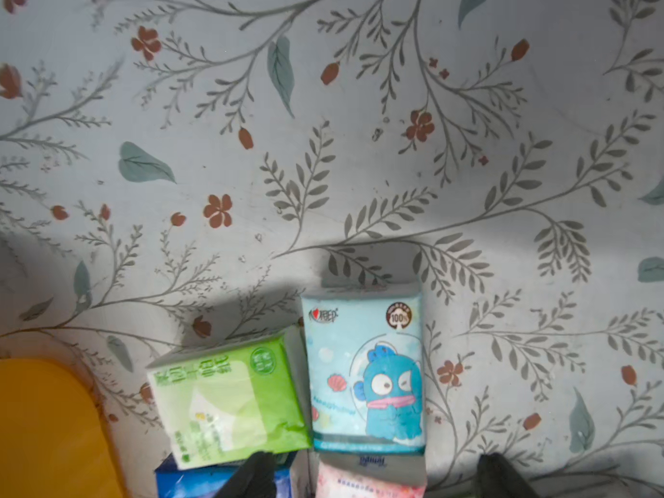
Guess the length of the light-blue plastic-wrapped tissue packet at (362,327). 7.5 cm
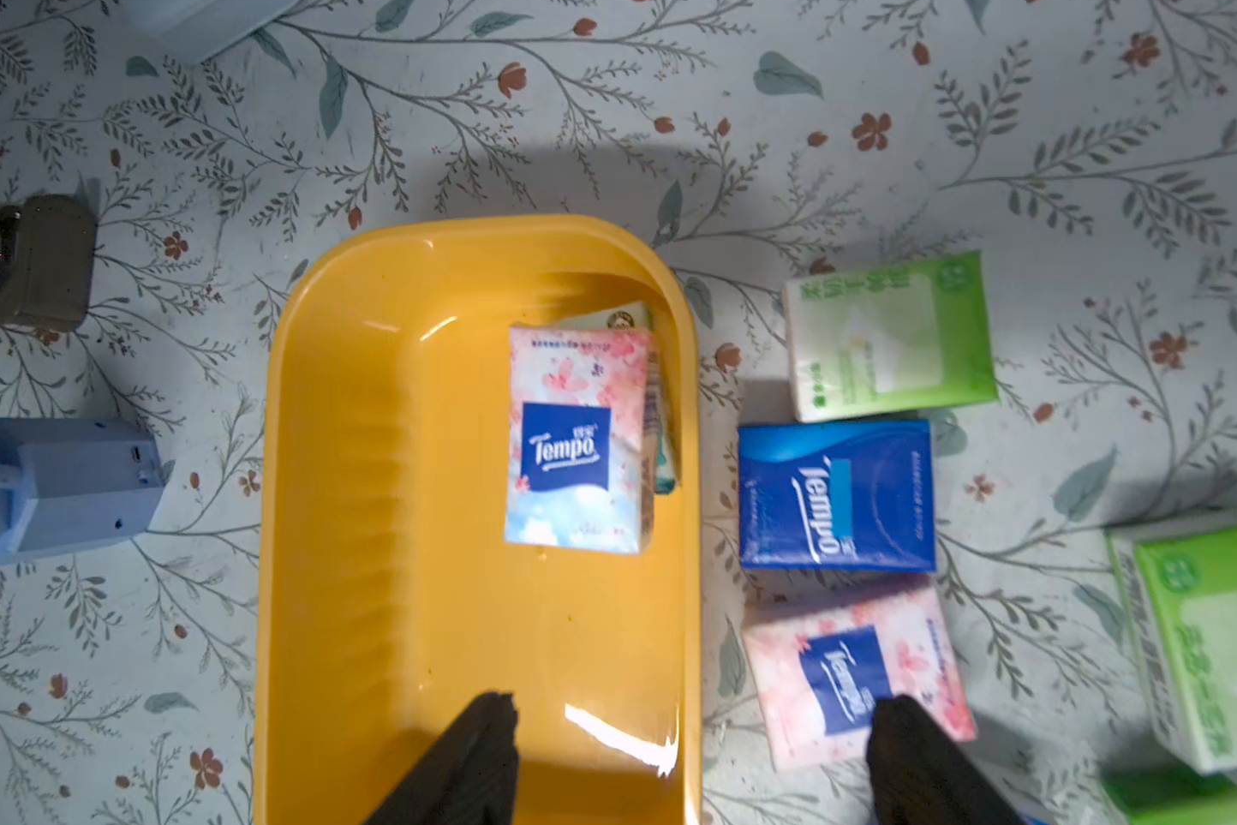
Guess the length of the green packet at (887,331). 7.4 cm
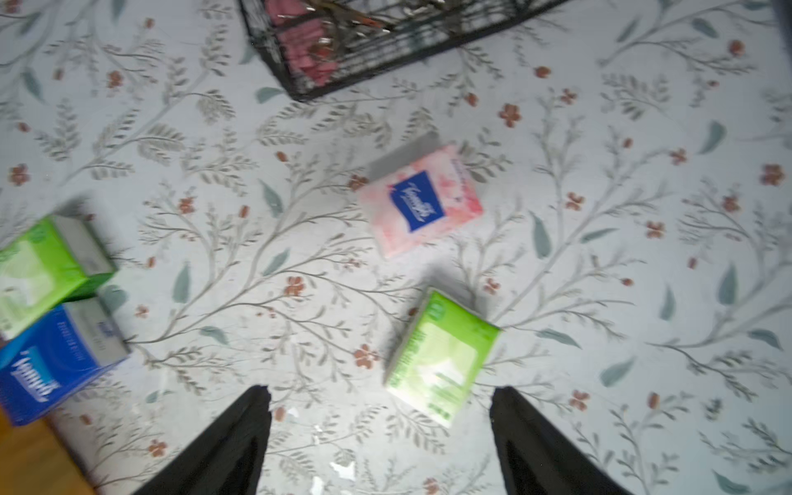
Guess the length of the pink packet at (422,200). 7.9 cm
